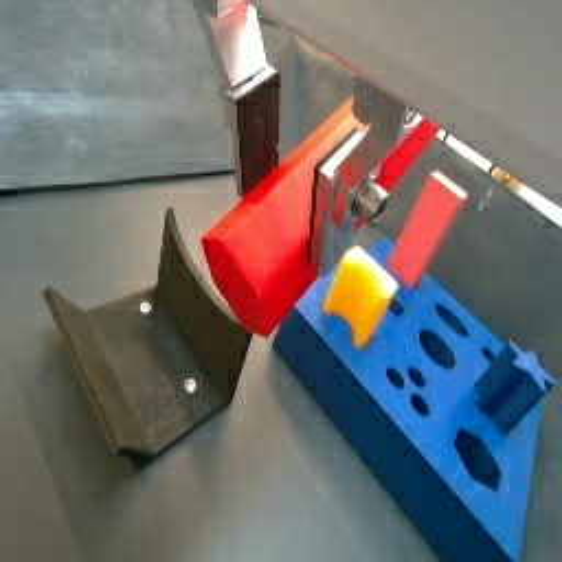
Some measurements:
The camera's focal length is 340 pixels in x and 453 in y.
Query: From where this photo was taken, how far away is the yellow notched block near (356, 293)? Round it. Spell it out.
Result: thirty-two centimetres
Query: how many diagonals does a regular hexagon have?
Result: a regular hexagon has nine diagonals.
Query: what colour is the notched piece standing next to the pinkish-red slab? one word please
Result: yellow
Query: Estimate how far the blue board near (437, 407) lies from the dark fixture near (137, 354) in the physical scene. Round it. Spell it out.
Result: twenty-seven centimetres
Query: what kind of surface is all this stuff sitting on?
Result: it's sitting on a smooth, plain grey surface.
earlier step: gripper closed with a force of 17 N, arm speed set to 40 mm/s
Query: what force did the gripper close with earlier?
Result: the gripper closed with a force of 17 N.
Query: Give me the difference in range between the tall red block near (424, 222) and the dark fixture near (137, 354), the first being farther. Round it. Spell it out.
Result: eleven centimetres
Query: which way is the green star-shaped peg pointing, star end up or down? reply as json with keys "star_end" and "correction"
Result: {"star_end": "up", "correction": "the star-shaped peg is blue, not green"}
